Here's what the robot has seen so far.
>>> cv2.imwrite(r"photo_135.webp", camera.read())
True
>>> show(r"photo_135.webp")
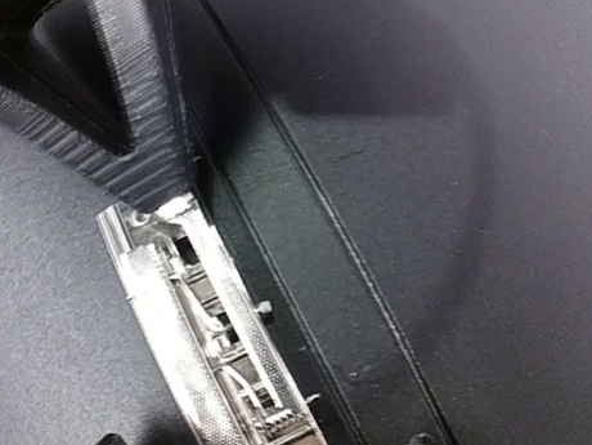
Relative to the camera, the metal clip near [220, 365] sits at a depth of ten centimetres.
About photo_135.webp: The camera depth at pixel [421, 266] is twelve centimetres.
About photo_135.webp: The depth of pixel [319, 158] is twelve centimetres.
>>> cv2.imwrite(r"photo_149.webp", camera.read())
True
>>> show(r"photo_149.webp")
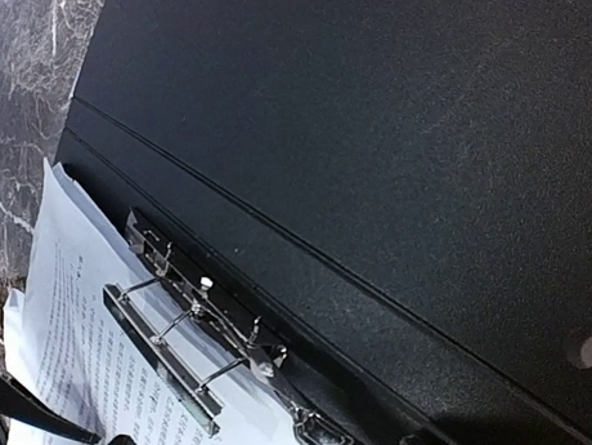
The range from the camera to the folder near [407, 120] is ten centimetres.
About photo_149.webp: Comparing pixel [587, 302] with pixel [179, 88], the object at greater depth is pixel [179, 88].
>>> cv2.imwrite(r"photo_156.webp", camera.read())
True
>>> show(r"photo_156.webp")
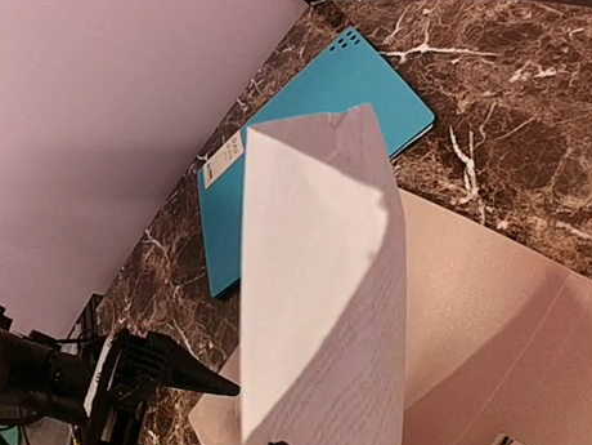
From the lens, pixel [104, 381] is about twenty-three centimetres away.
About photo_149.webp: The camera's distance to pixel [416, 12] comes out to ten centimetres.
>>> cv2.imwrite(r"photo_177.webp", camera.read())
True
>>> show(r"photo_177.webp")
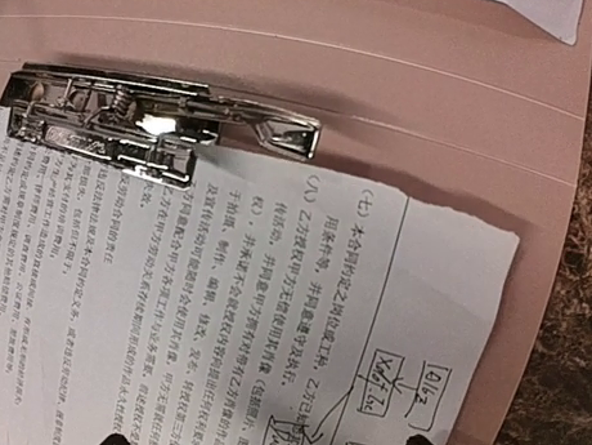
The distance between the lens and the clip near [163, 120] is twelve centimetres.
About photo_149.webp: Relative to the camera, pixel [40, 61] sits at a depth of twenty-seven centimetres.
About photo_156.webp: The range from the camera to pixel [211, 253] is fifty-two centimetres.
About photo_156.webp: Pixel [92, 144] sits seventy centimetres from the camera.
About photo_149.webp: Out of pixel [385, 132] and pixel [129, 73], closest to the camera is pixel [385, 132].
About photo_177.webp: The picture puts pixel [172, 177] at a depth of eleven centimetres.
